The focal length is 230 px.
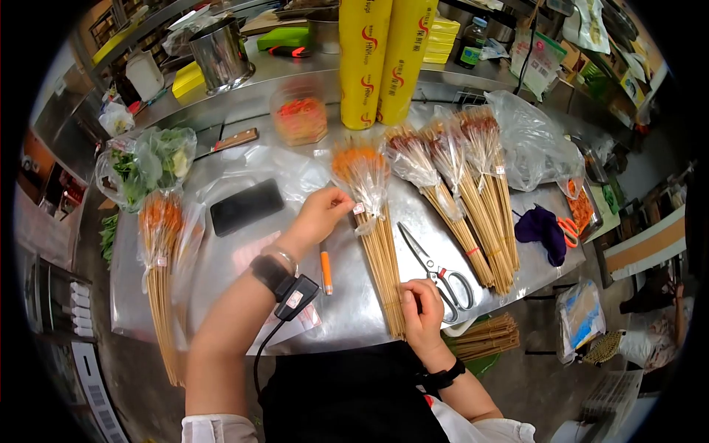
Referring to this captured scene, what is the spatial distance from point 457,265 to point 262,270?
0.35m

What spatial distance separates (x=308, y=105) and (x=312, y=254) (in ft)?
1.14

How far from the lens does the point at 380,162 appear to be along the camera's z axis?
1.430ft

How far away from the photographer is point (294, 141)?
47.9cm

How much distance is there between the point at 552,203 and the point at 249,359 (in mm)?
912

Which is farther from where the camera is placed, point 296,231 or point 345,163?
point 345,163

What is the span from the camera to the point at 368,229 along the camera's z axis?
0.39 meters

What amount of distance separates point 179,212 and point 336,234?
1.148 ft

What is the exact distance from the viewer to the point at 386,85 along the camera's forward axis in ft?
1.39

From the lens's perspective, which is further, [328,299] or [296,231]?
[328,299]

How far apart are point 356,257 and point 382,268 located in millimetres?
64

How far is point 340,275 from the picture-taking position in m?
0.40

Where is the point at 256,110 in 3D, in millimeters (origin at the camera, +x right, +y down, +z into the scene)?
(-286, -319, 527)

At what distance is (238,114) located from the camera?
0.53m

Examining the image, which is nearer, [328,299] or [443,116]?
[328,299]

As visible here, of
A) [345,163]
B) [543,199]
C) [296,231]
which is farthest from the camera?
[543,199]

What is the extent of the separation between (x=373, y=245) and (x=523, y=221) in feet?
1.28

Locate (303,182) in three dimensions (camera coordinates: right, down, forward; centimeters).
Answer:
(-11.8, -9.0, 46.9)

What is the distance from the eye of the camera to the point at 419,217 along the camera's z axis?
1.507 ft

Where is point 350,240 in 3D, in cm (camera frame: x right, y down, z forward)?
(-1.6, 3.1, 43.5)

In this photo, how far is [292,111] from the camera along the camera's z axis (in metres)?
0.47

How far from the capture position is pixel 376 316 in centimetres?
38.0

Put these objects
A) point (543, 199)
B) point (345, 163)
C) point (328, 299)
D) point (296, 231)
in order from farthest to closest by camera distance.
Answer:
point (543, 199) → point (345, 163) → point (328, 299) → point (296, 231)
